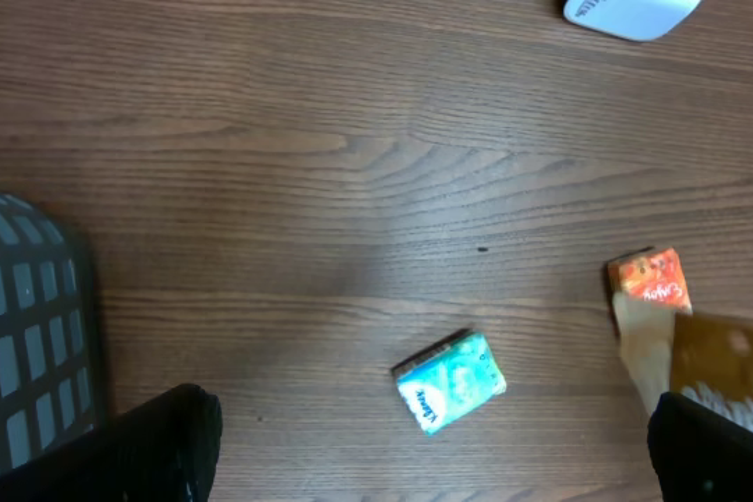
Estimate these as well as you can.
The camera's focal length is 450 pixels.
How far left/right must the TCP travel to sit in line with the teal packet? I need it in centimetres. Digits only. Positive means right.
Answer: 1.5
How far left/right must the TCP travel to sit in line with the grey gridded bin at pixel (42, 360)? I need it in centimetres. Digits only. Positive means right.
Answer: -20.2
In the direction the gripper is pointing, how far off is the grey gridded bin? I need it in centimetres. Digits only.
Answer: 11.3
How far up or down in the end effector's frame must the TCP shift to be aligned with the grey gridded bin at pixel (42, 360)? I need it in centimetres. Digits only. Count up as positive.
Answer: -8.1
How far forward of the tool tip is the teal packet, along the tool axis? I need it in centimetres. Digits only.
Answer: 19.4
